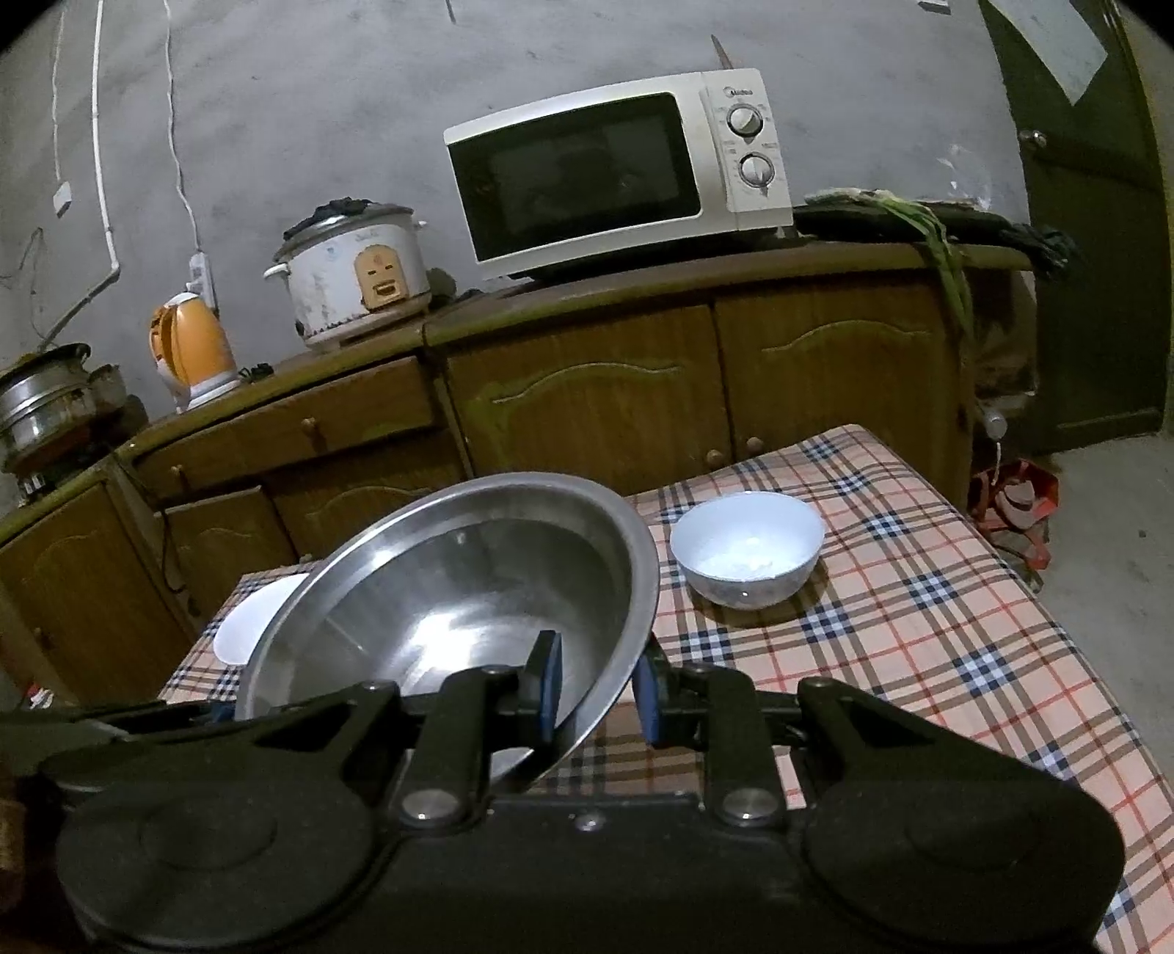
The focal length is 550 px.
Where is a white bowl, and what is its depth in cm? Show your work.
Location: (748, 551)
Edge pixels: (671, 550), (819, 550)
Size in pixels = 819 - 671 = 148 px
Physical size ≈ 12.5 cm
Depth = focal length · physical size / size in pixels = 550 · 12.5 / 148 = 46.5 cm
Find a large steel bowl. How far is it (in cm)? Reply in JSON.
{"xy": [454, 581], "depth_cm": 21.6}
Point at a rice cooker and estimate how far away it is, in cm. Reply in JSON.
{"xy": [348, 263], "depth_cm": 79.8}
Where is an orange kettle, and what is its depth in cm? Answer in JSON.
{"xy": [189, 346], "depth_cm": 83.8}
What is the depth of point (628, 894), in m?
0.043
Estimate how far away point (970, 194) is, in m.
0.728
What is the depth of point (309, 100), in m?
0.897
